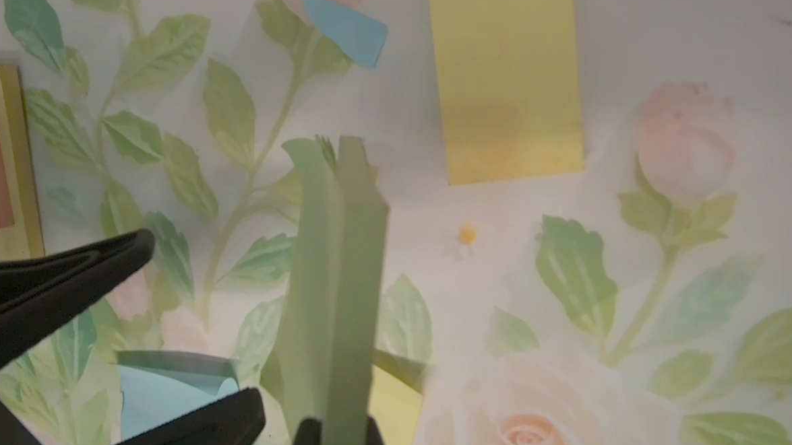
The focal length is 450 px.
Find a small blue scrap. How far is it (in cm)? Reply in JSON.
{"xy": [354, 31], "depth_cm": 20.3}
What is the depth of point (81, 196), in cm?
25.5
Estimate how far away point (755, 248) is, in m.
0.178
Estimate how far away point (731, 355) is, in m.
0.186
